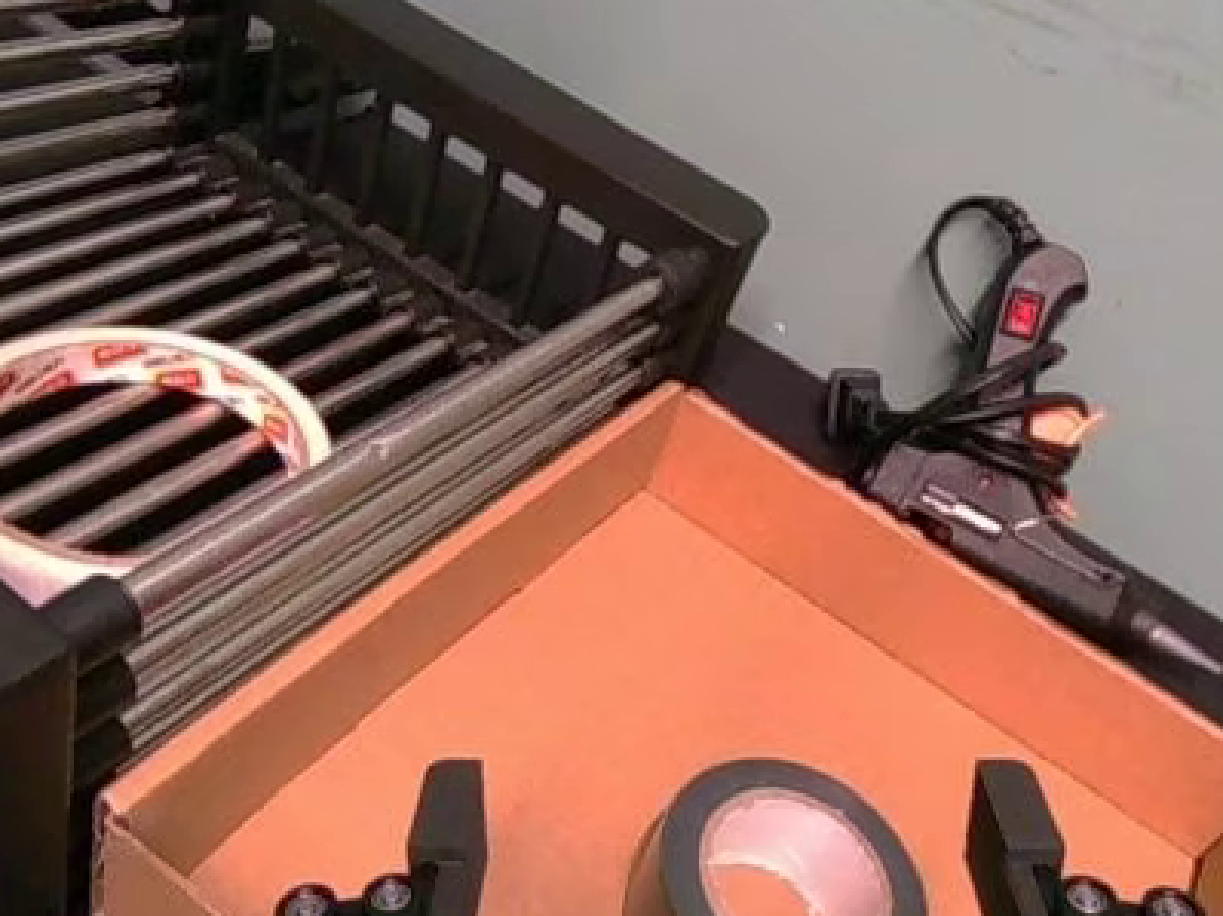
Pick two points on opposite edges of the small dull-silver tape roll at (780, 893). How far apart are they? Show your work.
Real size ≈ 6.1 cm
Opposite edges: (629, 900), (924, 900)
Size in the image = 924 - 629 = 295 px
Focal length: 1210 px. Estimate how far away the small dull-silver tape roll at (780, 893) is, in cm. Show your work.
Distance from the camera = focal length · real size / size in the image = 1210 · 6.1 / 295 = 25.0 cm
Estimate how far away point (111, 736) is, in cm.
20.2
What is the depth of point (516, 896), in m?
0.255
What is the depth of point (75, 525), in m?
0.279
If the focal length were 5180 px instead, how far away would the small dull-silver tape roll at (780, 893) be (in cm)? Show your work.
Distance from the camera = focal length · real size / size in the image = 5180 · 6.1 / 295 = 107.1 cm
